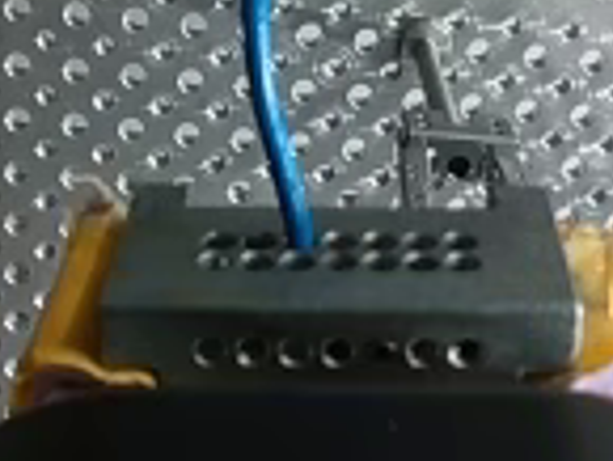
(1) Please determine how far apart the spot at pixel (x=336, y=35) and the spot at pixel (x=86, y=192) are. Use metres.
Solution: Close to 0.114 m.
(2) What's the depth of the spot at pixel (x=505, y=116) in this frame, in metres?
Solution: The camera is 0.475 m from the spot at pixel (x=505, y=116).
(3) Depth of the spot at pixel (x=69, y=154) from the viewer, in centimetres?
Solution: Roughly 48.6 cm from the viewpoint.
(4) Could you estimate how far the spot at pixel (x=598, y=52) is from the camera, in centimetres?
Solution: 46.4 cm from the camera.
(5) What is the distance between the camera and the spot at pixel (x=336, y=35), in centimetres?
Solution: Around 46.5 cm.
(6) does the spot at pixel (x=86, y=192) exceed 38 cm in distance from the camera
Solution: yes
